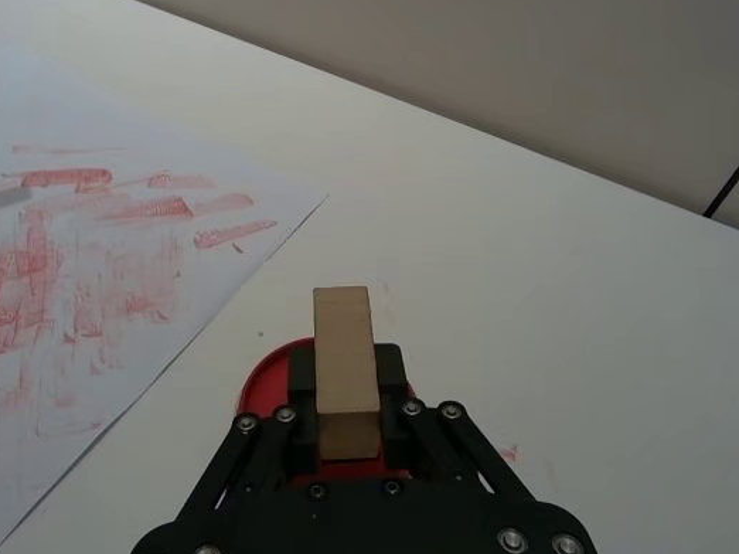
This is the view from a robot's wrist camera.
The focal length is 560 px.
<question>Estimate the stamp's real width, not how big it looks in the image. Measure in centimeters. Tell me briefly.</question>
<answer>Maybe 1.7 cm.</answer>
<question>The stamp is how far from the camera in centimeters? Tell me briefly.</question>
<answer>Estimated at 15.5 cm.</answer>
<question>What does the stamp measure lengthwise in centimeters? Tell me briefly.</question>
<answer>Estimated 4.9 cm.</answer>
